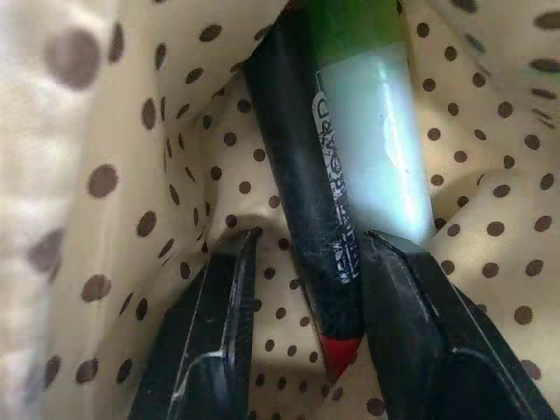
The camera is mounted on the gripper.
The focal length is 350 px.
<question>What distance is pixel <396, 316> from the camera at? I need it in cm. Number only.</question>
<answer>6.8</answer>
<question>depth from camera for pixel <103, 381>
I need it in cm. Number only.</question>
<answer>6.0</answer>
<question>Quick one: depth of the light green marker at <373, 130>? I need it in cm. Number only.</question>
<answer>9.0</answer>
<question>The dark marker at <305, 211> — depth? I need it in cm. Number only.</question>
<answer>9.3</answer>
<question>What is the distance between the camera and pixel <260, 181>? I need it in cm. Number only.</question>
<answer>10.6</answer>
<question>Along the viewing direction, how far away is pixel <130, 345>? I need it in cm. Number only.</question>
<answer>6.7</answer>
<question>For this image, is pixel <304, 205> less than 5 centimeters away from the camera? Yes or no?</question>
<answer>no</answer>
